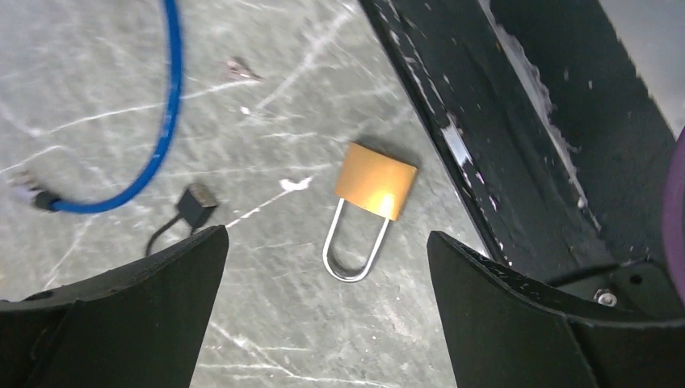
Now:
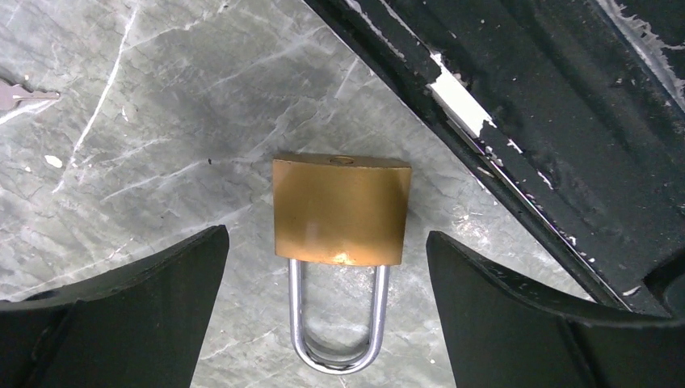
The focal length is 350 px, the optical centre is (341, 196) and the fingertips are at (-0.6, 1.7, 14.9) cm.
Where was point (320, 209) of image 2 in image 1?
[365, 175]
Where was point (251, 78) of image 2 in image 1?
[355, 100]
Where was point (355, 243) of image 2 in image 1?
[375, 199]
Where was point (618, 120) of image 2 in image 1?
[541, 181]
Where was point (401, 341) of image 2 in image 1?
[383, 277]
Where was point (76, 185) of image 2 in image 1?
[249, 125]
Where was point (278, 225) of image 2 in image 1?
[340, 179]
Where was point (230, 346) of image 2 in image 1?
[287, 244]
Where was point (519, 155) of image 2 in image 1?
[481, 184]
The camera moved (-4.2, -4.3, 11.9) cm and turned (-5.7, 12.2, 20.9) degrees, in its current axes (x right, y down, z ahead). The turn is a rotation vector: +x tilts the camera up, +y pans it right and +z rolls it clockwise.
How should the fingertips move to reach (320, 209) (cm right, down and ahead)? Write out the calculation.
Match in image 1: (365, 175)
Lens distortion: small
With the camera's turn undone = (365, 175) rotated by (5.7, -12.2, -20.9) degrees = (276, 146)
Shift in y = 146 - 209 = -63 px
Pixels from centre = 146 - 196 = -50 px
Depth = (focal length · move down - pixels from centre · move ahead) / shift = (350 · (-4.3) - (-50) · 11.9) / (-63) = (-1505 - (-595)) / (-63) = -910 / (-63) = 14.4 cm
Right of the camera = (x - centre x) · depth / focal length = (320 - 341) · 14.4 / 350 = -0.9 cm
Down from the camera = (y - centre y) · depth / focal length = (209 - 196) · 14.4 / 350 = 0.5 cm
Offset = (right, down, depth) - fingertips = (-0.9, 0.5, 14.4) - (-0.6, 1.7, 14.9) = (-0.3, -1.2, -0.5) cm
Between the fingers? maybe
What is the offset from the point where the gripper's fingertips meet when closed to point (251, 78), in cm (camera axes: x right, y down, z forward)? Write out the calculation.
Match in image 1: (355, 100)
Lens distortion: small
With the camera's turn undone = (355, 100) rotated by (5.7, -12.2, -20.9) degrees = (236, 74)
Shift in x = 236 - 251 = -15 px
Pixels from centre = 236 - 341 = -105 px
Depth = (focal length · move right - pixels from centre · move ahead) / shift = (350 · (-4.2) - (-105) · 11.9) / (-15) = (-1470 - (-1249.5)) / (-15) = -220.5 / (-15) = 14.7 cm
Right of the camera = (x - centre x) · depth / focal length = (251 - 341) · 14.7 / 350 = -3.8 cm
Down from the camera = (y - centre y) · depth / focal length = (78 - 196) · 14.7 / 350 = -5.0 cm
Offset = (right, down, depth) - fingertips = (-3.8, -5.0, 14.7) - (-0.6, 1.7, 14.9) = (-3.2, -6.7, -0.2) cm
Between the fingers? no
